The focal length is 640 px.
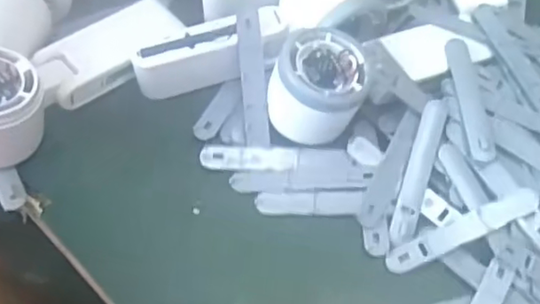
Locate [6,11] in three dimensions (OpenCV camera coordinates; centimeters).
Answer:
(-16.4, -8.7, 39.6)

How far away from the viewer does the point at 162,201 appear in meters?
0.393

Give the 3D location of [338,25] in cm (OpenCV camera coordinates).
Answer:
(4.4, -8.1, 40.8)

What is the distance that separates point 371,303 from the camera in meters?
0.366

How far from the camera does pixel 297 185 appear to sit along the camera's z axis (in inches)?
15.57

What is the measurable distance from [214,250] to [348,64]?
0.459 ft

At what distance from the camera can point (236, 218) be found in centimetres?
38.5

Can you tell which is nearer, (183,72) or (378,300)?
(378,300)

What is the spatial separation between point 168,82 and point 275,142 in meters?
0.079

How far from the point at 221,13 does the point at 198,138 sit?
8.9 cm

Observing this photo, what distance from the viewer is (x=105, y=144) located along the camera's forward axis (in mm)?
406

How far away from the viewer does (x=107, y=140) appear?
0.408 m

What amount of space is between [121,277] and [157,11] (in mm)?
188

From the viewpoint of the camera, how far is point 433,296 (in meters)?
0.366

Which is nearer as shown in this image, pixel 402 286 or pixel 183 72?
pixel 402 286

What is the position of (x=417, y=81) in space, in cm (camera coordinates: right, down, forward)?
(9.6, -4.6, 41.5)

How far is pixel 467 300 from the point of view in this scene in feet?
1.188

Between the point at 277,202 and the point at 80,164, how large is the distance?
0.127 m

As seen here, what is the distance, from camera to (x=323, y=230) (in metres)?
0.382

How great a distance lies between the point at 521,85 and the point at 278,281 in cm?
20.5
